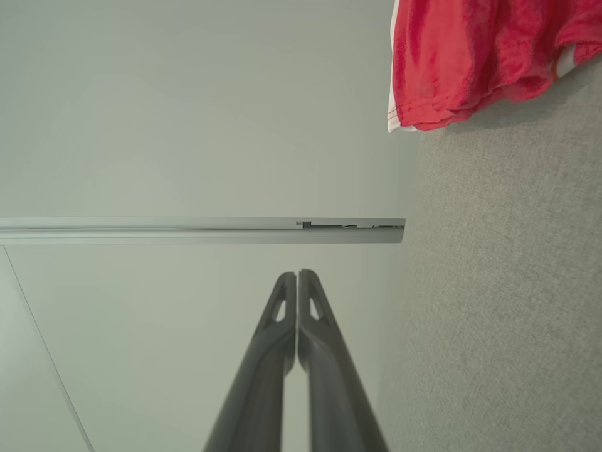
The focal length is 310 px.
distance from camera to the point at (150, 380)? (in cm) Answer in JSON.

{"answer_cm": 89.0}

how far is it the point at (281, 164) to the point at (260, 157)
(in cm) Answer in JSON.

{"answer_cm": 4.8}

How much extra depth does the point at (27, 412) have over the point at (109, 288)? (in cm) Answer in JSON.

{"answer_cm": 14.3}

If I'm looking through this camera, how far away is the point at (295, 204)? (in cm) Answer in JSON.

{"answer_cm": 72.5}

How far does the camera sit from the point at (525, 116)? (in cm) Answer in JSON.

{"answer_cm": 18.8}

What is the true 3D distance from the point at (109, 288) to the point at (150, 380)? (in cm) Answer in JSON.

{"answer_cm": 32.7}

The point at (295, 204) and the point at (27, 412): distance? (in cm) Answer in JSON.

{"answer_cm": 115.4}

What's the camera's distance to the point at (260, 157)? (in cm) Answer in JSON.

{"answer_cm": 68.9}

